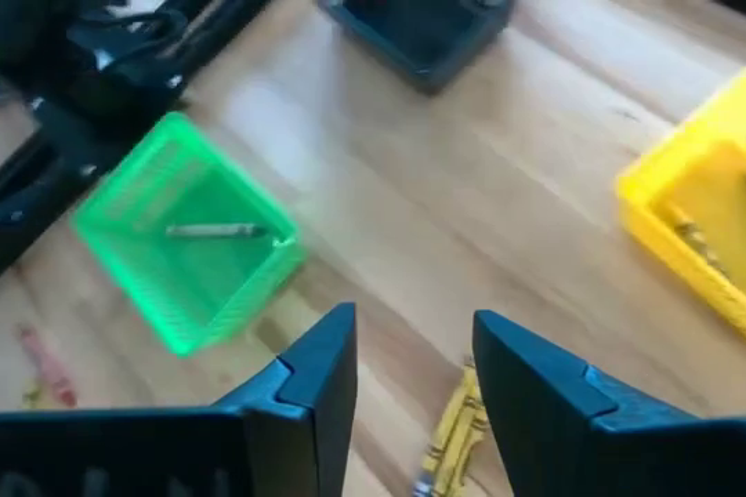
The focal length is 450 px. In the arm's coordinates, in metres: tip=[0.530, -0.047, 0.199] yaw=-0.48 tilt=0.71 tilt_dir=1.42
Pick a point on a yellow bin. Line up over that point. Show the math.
Yellow bin: at (735, 262)
Spot straight below the gripper: (482, 365)
Error right in the picture ≈ 0.156 m
Error up in the picture ≈ 0.058 m
Picture right, in the arm's axes = (cos(yaw), sin(yaw)) = (cos(-0.48), sin(-0.48)) = (0.887, -0.462)
Picture up, in the arm's axes = (-sin(yaw), cos(yaw)) = (0.462, 0.887)
Move = error right * picture right + error up * picture up = 0.156 * (0.887, -0.462) + 0.058 * (0.462, 0.887) = (0.165, -0.021) m
New position = tip + move = (0.530, -0.047) + (0.165, -0.021) = (0.695, -0.068) m
Length of the move = sqrt(0.165^2 + (-0.021)^2) = 0.166 m
Already lined up (within 0.02 m)? 0.166 >= 0.02, so no
